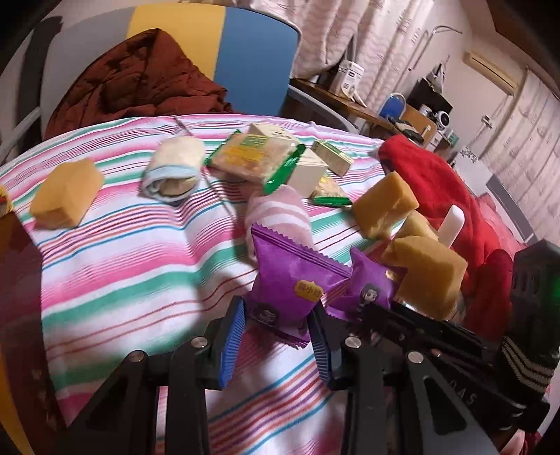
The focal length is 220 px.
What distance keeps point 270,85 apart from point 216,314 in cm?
97.9

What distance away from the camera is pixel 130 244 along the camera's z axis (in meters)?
0.143

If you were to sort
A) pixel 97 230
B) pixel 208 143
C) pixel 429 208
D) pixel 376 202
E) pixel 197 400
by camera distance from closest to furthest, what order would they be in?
pixel 197 400, pixel 97 230, pixel 376 202, pixel 208 143, pixel 429 208

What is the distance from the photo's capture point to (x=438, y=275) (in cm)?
12.3

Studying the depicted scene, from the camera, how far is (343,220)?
0.247 meters

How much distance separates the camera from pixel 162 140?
24.3cm

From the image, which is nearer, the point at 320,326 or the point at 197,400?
the point at 197,400

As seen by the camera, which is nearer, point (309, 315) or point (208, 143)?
point (309, 315)

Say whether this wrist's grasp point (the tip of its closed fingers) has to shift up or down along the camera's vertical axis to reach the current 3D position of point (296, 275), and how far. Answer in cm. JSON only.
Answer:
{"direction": "up", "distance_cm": 2.0}

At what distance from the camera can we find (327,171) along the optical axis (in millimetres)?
323

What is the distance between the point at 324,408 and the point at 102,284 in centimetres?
17.5

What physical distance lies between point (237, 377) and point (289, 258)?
81 millimetres

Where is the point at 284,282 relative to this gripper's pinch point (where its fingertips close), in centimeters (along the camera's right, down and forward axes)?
(0.4, -1.6, -2.5)

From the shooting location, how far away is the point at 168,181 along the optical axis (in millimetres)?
170

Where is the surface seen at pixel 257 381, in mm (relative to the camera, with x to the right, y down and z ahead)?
(-11, 85, 114)

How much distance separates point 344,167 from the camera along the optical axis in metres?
0.314

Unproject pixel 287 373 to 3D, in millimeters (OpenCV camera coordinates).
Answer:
(7, 82, 121)

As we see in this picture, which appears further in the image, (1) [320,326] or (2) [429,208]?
(2) [429,208]

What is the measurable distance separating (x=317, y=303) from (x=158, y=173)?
6.43 inches

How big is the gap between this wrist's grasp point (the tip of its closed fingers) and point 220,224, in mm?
84

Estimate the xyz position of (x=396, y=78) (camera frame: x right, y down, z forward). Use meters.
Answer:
(0.958, -1.319, 1.129)

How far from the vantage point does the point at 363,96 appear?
117.6cm

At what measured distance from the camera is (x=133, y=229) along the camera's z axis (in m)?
0.151

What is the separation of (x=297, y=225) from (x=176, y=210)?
0.115 meters

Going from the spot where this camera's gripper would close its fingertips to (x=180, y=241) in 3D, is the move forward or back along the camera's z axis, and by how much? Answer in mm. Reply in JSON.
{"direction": "forward", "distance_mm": 36}

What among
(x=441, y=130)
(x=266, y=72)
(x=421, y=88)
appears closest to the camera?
(x=266, y=72)

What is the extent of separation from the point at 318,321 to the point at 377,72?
169.4 centimetres
